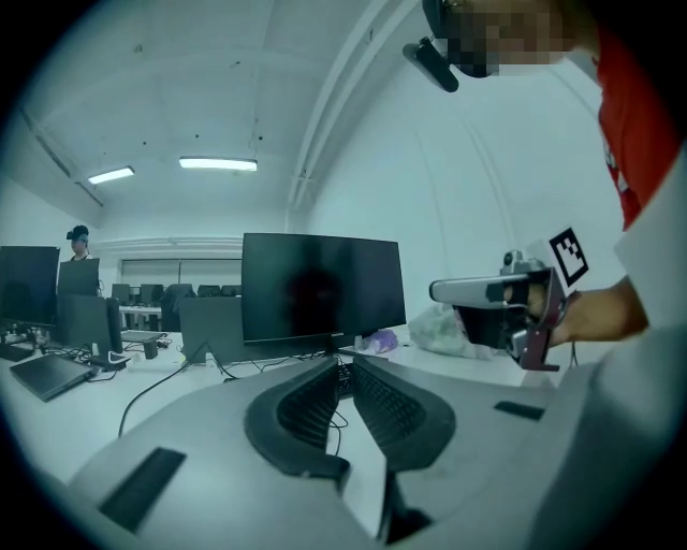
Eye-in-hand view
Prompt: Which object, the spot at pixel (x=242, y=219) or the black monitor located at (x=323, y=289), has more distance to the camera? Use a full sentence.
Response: Of the spot at pixel (x=242, y=219) and the black monitor located at (x=323, y=289), the one sitting further away is the spot at pixel (x=242, y=219).

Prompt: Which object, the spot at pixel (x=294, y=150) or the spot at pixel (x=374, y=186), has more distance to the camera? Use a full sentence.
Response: Of the spot at pixel (x=294, y=150) and the spot at pixel (x=374, y=186), the one sitting further away is the spot at pixel (x=294, y=150).

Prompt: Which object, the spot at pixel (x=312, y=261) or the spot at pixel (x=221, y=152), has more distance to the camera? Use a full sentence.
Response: Of the spot at pixel (x=312, y=261) and the spot at pixel (x=221, y=152), the one sitting further away is the spot at pixel (x=221, y=152).

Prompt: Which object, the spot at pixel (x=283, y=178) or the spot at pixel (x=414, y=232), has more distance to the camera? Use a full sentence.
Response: Of the spot at pixel (x=283, y=178) and the spot at pixel (x=414, y=232), the one sitting further away is the spot at pixel (x=283, y=178).

